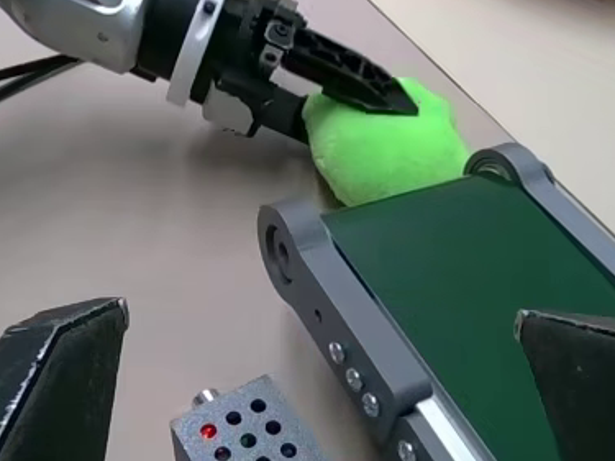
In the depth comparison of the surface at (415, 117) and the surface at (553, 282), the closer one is the surface at (553, 282).
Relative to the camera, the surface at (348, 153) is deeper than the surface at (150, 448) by 88 millimeters.
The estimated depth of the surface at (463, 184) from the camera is 258 millimeters.
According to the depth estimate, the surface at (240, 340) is 264 millimeters from the camera.
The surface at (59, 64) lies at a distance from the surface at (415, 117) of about 211 millimeters.
